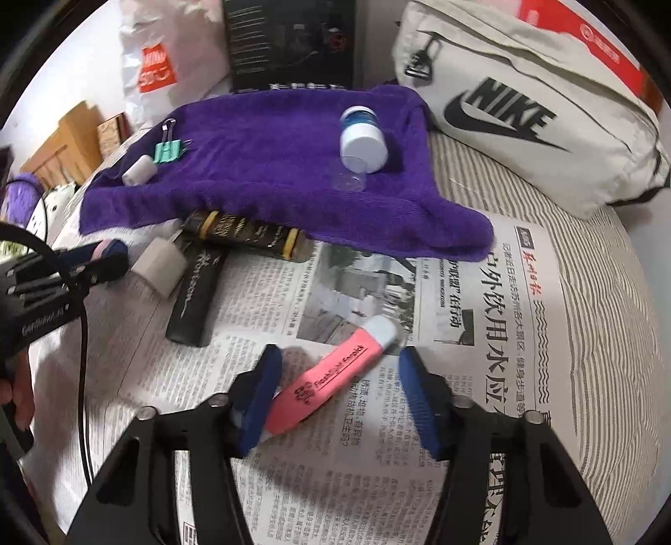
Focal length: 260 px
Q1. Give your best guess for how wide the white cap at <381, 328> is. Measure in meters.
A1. Roughly 0.017 m

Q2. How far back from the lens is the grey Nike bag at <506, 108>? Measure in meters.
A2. Roughly 0.173 m

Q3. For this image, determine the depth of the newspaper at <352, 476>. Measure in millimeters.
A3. Roughly 91 mm

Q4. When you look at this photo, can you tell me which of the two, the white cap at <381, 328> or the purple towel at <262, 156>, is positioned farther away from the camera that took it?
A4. The purple towel

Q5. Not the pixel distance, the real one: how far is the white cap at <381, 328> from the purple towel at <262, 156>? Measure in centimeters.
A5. Roughly 19.2 cm

